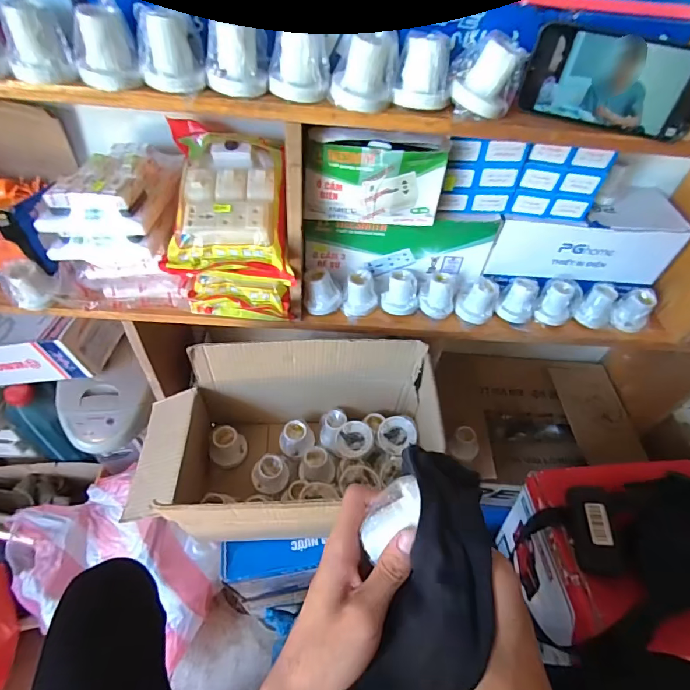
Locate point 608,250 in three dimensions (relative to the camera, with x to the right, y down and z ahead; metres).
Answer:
(0.396, -0.143, 0.627)

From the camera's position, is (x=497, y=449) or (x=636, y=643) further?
(x=497, y=449)

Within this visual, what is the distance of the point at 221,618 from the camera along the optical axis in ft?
3.08

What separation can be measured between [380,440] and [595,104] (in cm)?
48.6

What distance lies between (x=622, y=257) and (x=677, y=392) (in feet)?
1.11

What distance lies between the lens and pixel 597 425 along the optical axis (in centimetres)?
85.4

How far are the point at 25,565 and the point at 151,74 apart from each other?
0.91m

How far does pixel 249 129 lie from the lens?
0.61 meters

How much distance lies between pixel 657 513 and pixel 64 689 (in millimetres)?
724

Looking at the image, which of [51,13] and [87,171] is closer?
[51,13]

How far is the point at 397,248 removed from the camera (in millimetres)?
622

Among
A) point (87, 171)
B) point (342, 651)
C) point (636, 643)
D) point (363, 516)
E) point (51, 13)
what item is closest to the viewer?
point (342, 651)

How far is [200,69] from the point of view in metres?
0.41

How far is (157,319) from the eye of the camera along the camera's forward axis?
632mm

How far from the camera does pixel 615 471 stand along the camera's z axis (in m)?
0.60

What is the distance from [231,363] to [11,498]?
755 millimetres

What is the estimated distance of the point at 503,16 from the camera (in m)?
0.40

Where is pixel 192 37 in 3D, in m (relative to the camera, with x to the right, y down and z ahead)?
(-0.143, -0.288, 0.390)

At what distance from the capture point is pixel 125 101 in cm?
40.2

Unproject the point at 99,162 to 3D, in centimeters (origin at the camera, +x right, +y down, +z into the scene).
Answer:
(-32.2, -23.9, 54.6)

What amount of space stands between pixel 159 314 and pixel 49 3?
362 millimetres

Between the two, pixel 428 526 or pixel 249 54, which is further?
pixel 249 54

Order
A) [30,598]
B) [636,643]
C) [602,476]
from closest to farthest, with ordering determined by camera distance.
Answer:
[636,643]
[602,476]
[30,598]
